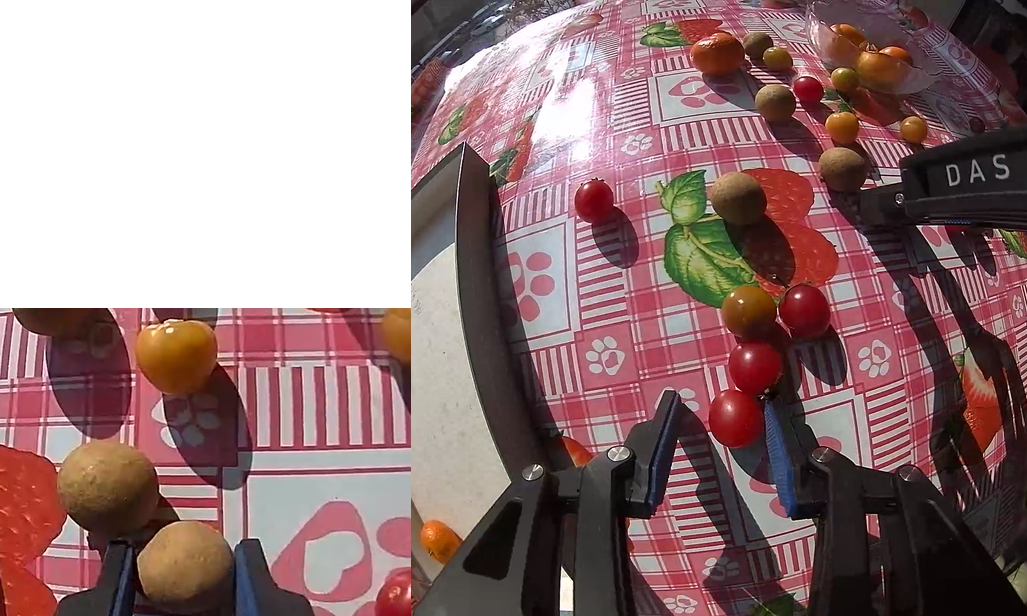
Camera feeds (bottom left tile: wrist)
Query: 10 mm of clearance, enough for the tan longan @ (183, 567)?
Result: no
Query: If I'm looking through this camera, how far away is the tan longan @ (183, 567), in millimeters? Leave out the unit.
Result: 110
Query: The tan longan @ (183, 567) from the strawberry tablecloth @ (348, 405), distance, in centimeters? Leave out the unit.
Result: 6.4
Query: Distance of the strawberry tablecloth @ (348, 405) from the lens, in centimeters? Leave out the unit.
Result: 12.9
